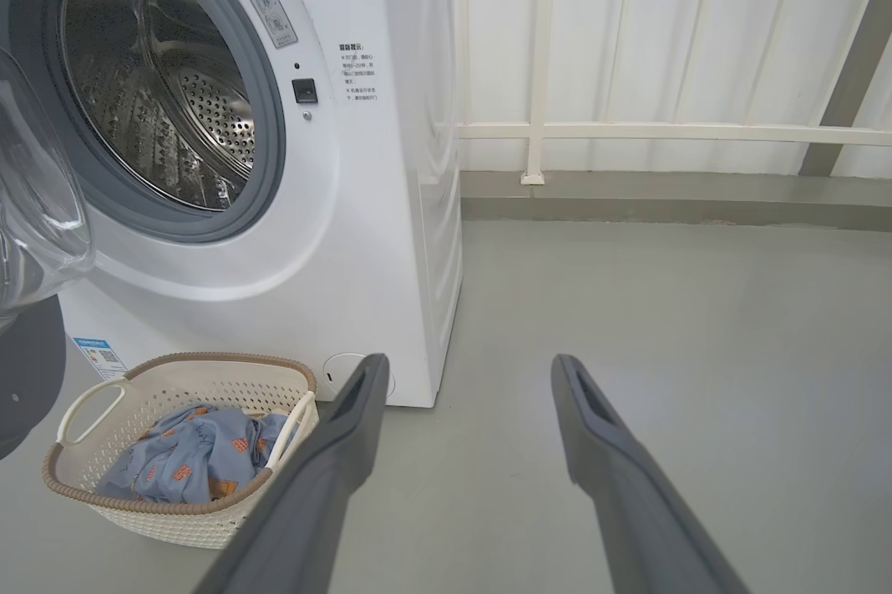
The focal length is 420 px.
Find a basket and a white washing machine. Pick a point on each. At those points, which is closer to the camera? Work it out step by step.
Basket: at (261, 385), depth ~ 57.4 cm
White washing machine: at (240, 244), depth ~ 50.2 cm
Depths: 50.2 < 57.4
Closer to the camera: white washing machine
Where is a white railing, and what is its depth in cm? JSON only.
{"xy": [536, 130], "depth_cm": 115.0}
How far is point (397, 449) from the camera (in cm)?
57.7
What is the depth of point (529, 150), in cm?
118.0
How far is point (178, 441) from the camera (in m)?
0.52
